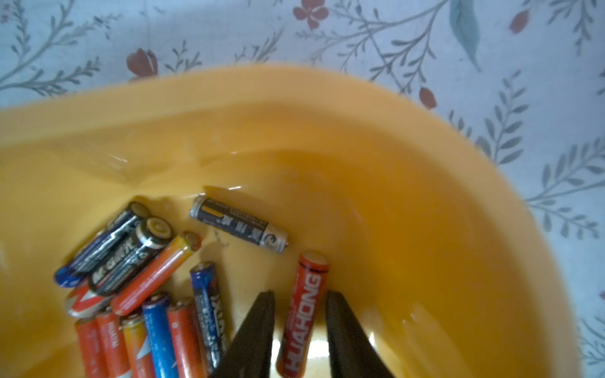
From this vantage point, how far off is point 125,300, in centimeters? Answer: 9.1 cm.
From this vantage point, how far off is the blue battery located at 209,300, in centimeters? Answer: 9.2 cm.
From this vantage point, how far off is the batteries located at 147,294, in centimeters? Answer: 9.2 cm.
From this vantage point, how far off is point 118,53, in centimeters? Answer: 10.0 cm.
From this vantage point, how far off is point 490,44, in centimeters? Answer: 9.6 cm.
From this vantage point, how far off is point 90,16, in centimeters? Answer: 9.9 cm.
